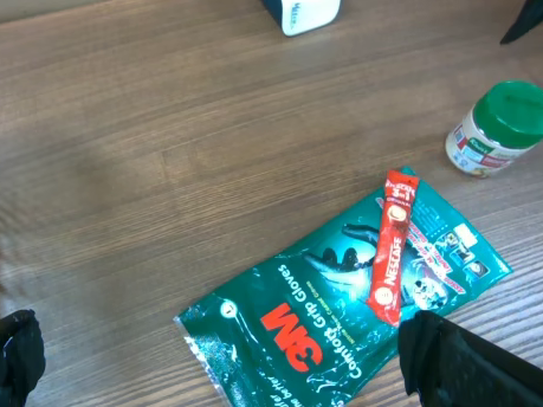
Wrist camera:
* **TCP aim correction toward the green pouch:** 5 cm to the right and 18 cm down
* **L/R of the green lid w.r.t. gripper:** Right
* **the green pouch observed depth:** 33 cm
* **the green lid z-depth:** 34 cm
